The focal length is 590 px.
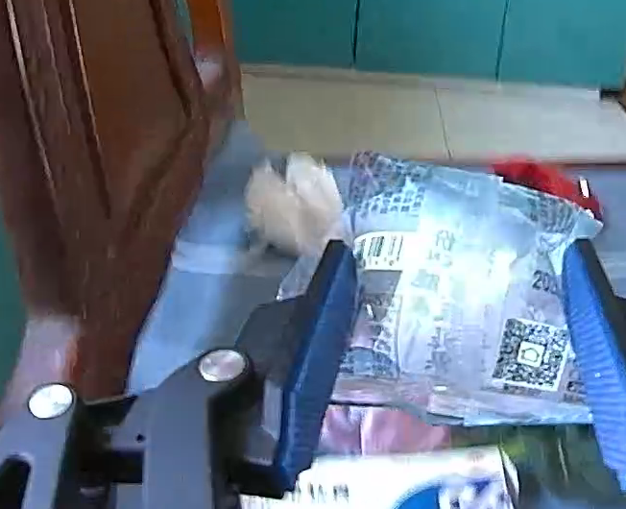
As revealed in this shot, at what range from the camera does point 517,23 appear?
1495 millimetres

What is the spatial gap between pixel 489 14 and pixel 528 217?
62.09 inches

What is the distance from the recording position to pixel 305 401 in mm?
85

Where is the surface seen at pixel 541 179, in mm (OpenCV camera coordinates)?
(164, -52, 401)

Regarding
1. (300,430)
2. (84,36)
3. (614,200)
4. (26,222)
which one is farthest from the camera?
(614,200)

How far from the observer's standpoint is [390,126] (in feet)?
4.805

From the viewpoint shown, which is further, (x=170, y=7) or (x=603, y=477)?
(x=170, y=7)

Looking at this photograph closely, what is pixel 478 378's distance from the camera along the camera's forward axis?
0.396 feet

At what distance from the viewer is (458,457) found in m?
0.255

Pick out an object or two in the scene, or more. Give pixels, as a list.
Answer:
- clear wrapper (462,287)

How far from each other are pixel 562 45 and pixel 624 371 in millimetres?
1711

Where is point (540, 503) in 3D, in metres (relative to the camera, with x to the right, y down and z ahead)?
(0.097, 0.124, 0.250)

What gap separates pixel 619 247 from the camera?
0.391m

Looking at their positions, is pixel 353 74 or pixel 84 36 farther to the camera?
pixel 353 74

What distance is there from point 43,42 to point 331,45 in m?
1.501

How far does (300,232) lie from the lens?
1.277 ft

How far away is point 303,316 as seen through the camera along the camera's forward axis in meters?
0.097

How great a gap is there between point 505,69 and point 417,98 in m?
0.284
